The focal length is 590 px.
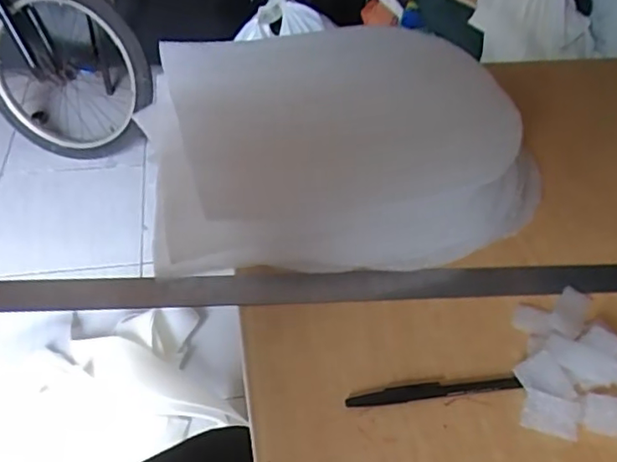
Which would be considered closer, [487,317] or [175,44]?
[487,317]

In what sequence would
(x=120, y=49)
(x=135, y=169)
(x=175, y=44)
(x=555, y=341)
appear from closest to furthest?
(x=555, y=341) < (x=175, y=44) < (x=120, y=49) < (x=135, y=169)

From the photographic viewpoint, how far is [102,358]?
1158 mm

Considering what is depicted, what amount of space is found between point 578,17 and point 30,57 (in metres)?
1.353

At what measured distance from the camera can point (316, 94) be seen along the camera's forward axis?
0.584m

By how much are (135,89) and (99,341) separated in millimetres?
712

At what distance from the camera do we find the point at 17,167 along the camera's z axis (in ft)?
5.491

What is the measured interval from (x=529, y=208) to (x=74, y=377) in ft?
3.098

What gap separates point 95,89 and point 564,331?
4.866ft

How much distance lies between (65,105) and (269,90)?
1.295 m

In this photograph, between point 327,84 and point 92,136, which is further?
point 92,136

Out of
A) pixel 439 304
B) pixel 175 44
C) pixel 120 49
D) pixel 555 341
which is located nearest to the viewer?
pixel 555 341

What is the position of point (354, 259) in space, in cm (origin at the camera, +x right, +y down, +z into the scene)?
(3.6, 2.3, 46.0)

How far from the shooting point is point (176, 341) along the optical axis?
1239 millimetres

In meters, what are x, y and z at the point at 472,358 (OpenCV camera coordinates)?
(0.116, 0.091, 0.417)

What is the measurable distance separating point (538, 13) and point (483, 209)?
3.001ft

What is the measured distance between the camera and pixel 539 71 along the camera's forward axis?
0.707 meters

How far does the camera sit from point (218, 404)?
1.134m

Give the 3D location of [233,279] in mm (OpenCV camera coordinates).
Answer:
(-58, 37, 453)

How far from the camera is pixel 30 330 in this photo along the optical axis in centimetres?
135.0

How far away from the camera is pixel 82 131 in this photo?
175.8 cm

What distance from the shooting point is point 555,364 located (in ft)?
1.297

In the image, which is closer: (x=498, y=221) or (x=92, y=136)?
(x=498, y=221)
